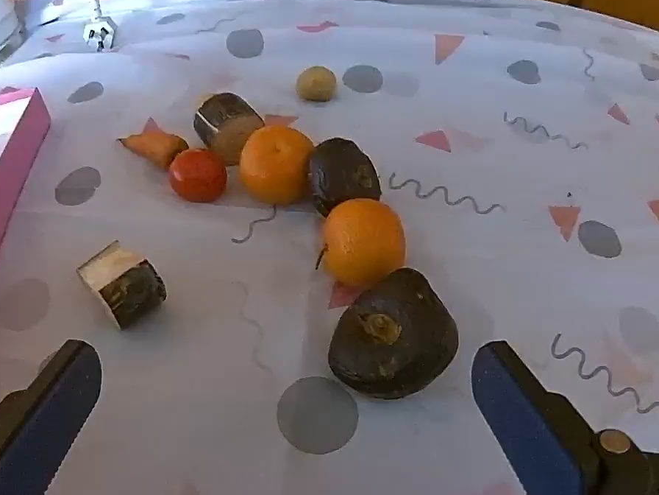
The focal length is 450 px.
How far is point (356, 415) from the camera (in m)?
0.155
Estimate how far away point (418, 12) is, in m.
0.402
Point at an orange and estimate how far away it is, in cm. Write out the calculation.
Pixel: (362, 230)
Opposite edges: (323, 243), (405, 243)
Span in pixels = 405 - 323 = 82 px
Physical span ≈ 3.4 cm
Distance = focal length × physical span / span in pixels = 450 × 3.4 / 82 = 18.7 cm
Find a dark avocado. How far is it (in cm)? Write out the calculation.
Pixel: (395, 340)
Opposite edges: (338, 378), (444, 304)
Span in pixels = √((444 - 338)² + (378 - 304)²) = 129 px
Physical span ≈ 4.7 cm
Distance = focal length × physical span / span in pixels = 450 × 4.7 / 129 = 16.4 cm
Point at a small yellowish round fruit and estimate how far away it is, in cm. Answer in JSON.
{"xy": [317, 81], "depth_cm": 29.9}
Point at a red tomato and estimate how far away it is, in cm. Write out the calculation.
Pixel: (198, 171)
Opposite edges: (168, 175), (226, 175)
Span in pixels = 226 - 168 = 58 px
Physical span ≈ 3.1 cm
Distance = focal length × physical span / span in pixels = 450 × 3.1 / 58 = 24.1 cm
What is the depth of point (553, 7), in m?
0.402
